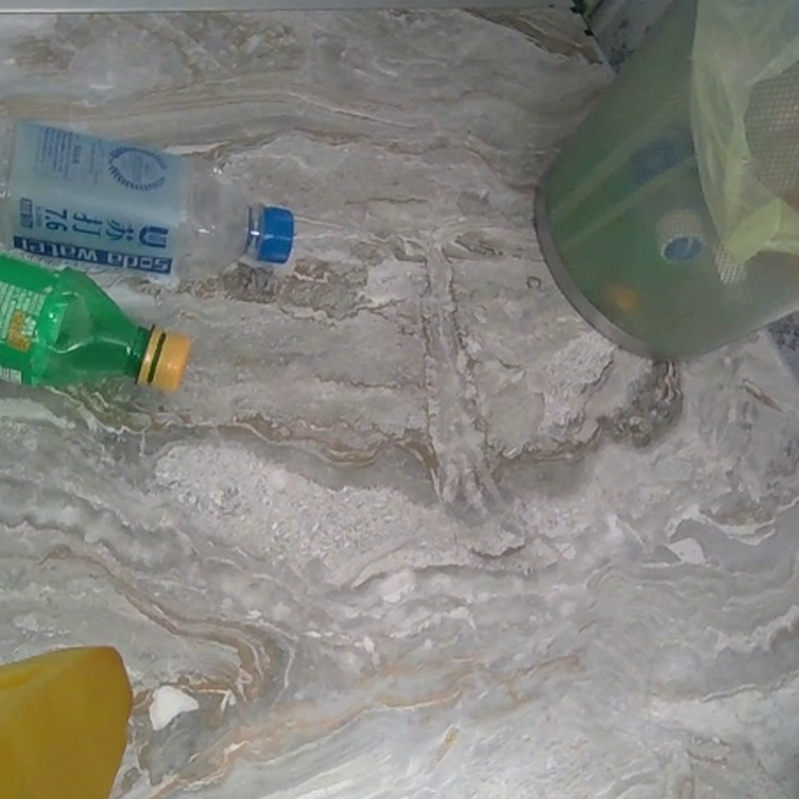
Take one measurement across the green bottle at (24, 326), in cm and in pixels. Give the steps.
True size ≈ 5.5 cm
Opposite edges: (7, 378), (44, 266)
Size in pixels = sqrt((44 - 7)^2 + (378 - 266)^2) = 118 px
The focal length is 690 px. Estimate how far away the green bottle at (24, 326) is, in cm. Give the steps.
Distance = focal length * true size / size in pixels = 690 * 5.5 / 118 = 32.2 cm
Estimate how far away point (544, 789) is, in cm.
40.3
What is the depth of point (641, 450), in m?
0.530
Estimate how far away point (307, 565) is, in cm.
38.5
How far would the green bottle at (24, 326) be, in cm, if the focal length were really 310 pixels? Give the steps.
Distance = focal length * true size / size in pixels = 310 * 5.5 / 118 = 14.4 cm
